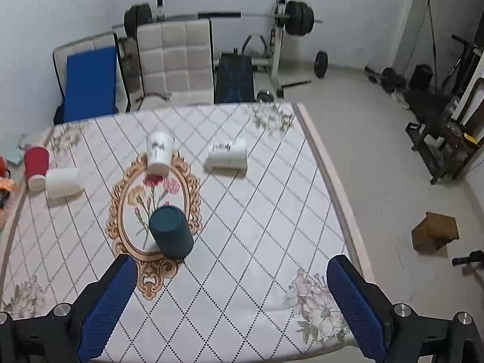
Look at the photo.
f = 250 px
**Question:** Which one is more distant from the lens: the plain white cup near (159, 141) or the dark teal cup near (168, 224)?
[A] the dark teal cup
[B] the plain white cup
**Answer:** [B] the plain white cup

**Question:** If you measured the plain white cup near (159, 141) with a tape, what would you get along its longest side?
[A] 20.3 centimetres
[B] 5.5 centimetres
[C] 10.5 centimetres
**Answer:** [C] 10.5 centimetres

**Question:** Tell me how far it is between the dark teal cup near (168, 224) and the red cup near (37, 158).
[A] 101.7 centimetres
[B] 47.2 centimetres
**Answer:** [B] 47.2 centimetres

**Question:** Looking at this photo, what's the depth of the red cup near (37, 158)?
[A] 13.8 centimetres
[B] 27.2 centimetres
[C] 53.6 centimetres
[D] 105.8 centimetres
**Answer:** [C] 53.6 centimetres

